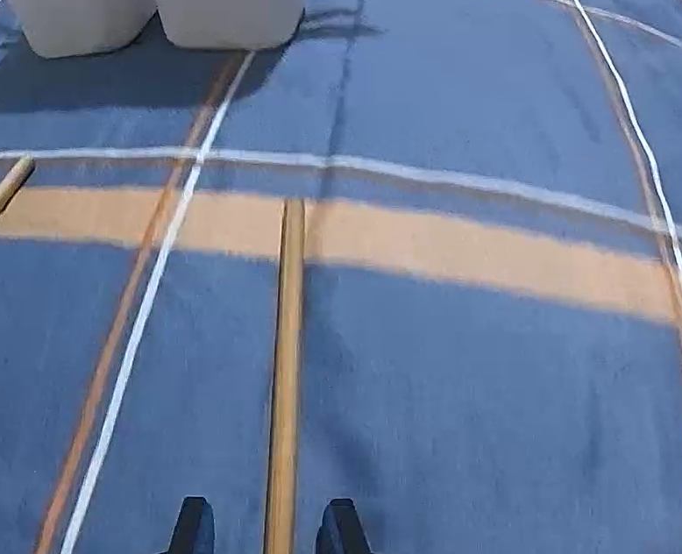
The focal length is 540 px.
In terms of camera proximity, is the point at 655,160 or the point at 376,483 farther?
the point at 655,160

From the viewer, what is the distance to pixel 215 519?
0.121m

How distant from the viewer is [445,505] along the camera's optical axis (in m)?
0.126

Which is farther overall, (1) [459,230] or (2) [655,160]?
(2) [655,160]

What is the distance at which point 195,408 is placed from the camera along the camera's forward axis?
13.8 centimetres

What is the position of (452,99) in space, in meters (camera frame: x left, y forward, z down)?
(-0.050, 0.223, -0.078)

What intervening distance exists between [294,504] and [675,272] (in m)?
0.159

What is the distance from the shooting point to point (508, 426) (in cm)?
13.9

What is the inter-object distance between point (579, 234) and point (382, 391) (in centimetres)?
9.7

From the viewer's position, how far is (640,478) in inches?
5.15

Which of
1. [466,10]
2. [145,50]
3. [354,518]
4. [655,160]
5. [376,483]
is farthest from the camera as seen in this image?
[466,10]

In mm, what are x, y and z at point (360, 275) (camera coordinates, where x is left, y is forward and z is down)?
(-6, 166, 0)

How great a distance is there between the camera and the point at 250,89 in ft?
0.730

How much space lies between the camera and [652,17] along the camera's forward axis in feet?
1.043

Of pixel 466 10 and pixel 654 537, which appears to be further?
pixel 466 10

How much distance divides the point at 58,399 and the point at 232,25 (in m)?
0.182

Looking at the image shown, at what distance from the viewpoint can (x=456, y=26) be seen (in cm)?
26.5

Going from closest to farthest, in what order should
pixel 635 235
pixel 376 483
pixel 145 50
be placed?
pixel 376 483
pixel 635 235
pixel 145 50

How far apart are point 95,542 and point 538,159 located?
0.203 meters

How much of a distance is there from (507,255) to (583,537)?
0.299 ft

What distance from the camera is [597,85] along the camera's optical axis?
0.799 ft

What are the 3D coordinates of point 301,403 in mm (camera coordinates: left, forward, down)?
(10, 141, 34)

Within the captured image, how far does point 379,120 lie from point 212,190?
73mm
